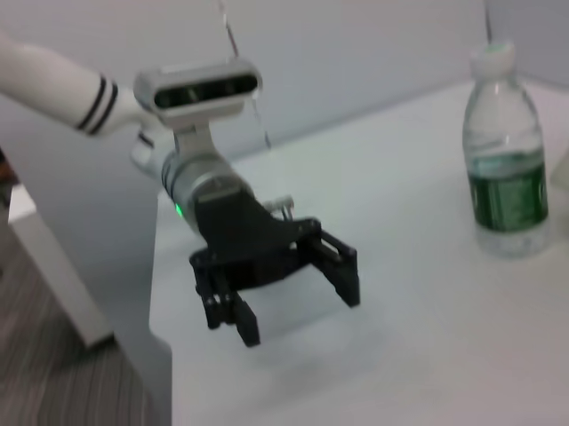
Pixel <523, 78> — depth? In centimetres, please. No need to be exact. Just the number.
83
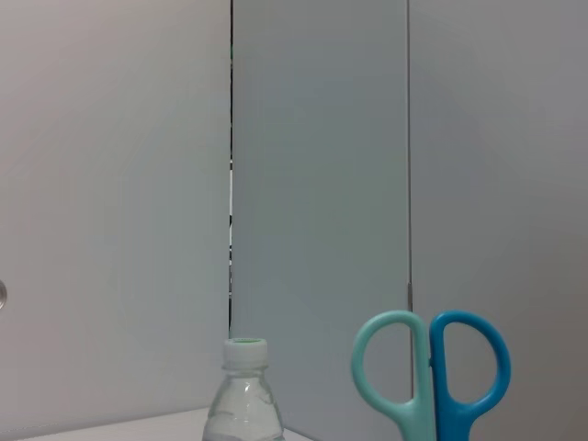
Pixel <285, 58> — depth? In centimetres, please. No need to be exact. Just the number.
82
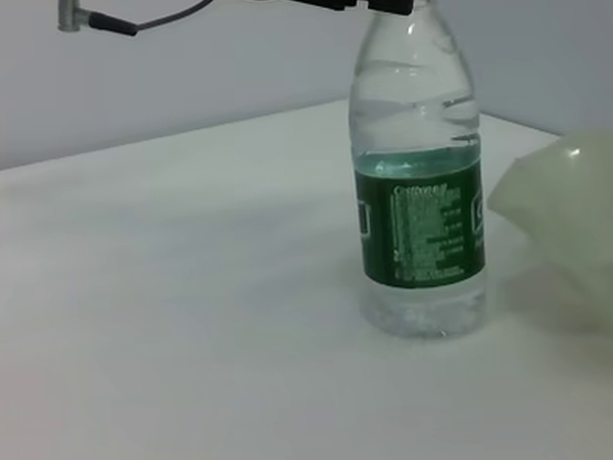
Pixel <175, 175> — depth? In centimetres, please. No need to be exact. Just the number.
75
